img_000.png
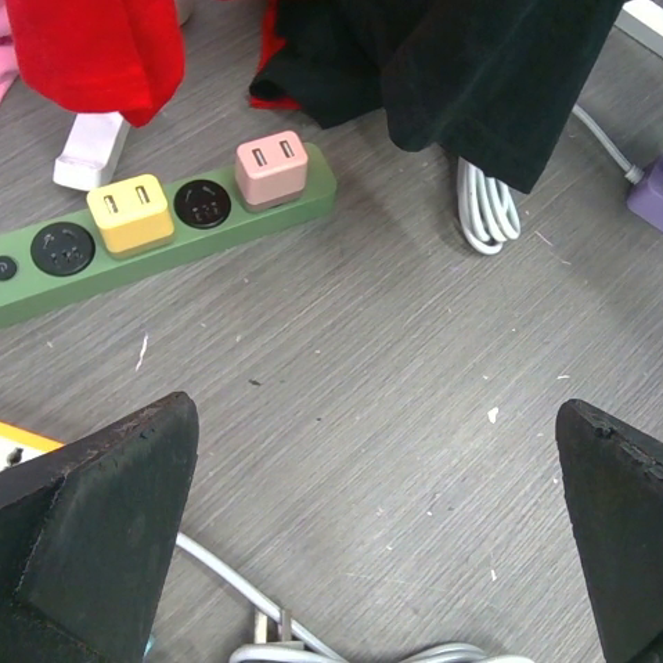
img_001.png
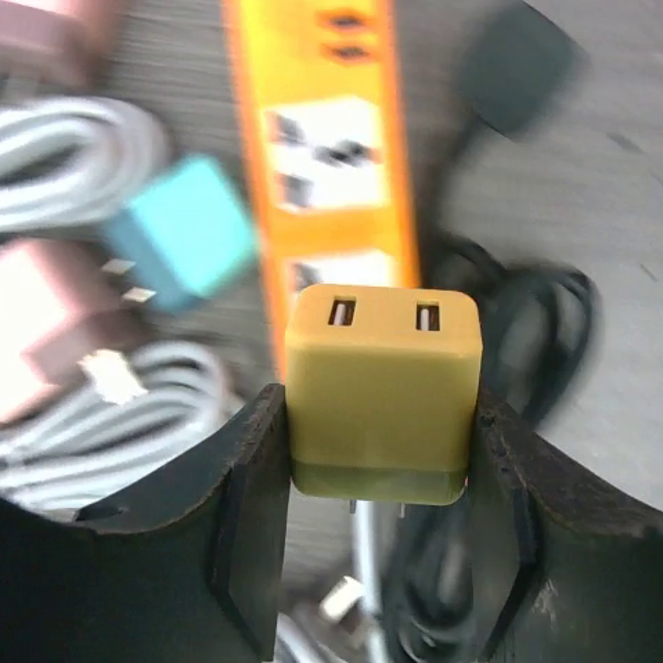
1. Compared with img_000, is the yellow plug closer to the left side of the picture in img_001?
no
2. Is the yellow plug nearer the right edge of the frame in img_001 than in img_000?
yes
